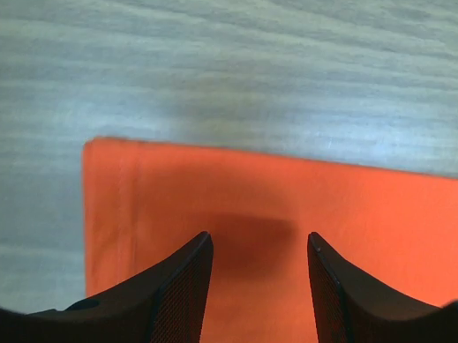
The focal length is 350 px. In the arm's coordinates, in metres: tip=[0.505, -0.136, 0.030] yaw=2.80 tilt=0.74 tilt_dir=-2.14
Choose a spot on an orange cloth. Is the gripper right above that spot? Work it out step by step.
Orange cloth: at (443, 239)
Where the gripper would land: (255, 229)
Error right in the picture ~ 0.100 m
Error up in the picture ~ -0.012 m
Picture right, in the arm's axes = (cos(yaw), sin(yaw)) = (cos(2.80), sin(2.80)) = (-0.942, 0.335)
Picture up, in the arm's axes = (-sin(yaw), cos(yaw)) = (-0.335, -0.942)
Move = error right * picture right + error up * picture up = 0.100 * (-0.942, 0.335) + (-0.012) * (-0.335, -0.942) = (-0.090, 0.045) m
Target = tip + move = (0.505, -0.136) + (-0.090, 0.045) = (0.415, -0.091) m
Distance to move = sqrt((-0.090)**2 + 0.045**2) = 0.101 m
Lined up (within 0.02 m)? 0.101 >= 0.02, so no
